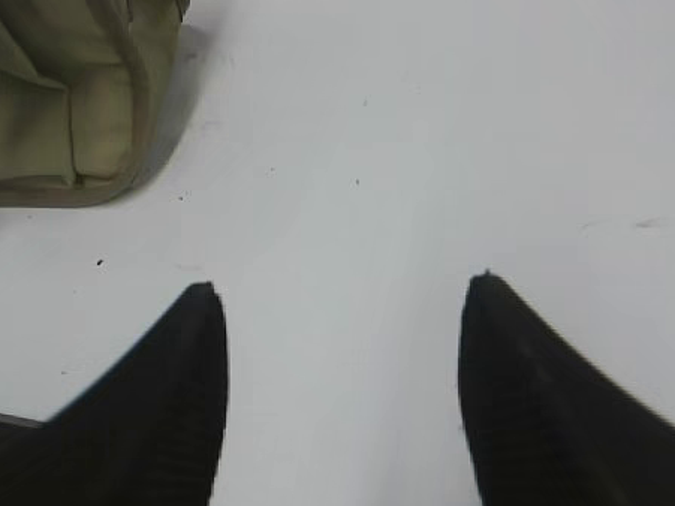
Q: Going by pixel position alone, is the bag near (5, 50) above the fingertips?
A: Yes.
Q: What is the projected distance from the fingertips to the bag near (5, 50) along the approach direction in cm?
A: 24 cm.
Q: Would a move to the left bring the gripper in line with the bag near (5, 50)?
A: Yes.
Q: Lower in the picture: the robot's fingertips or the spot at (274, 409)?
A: The spot at (274, 409).
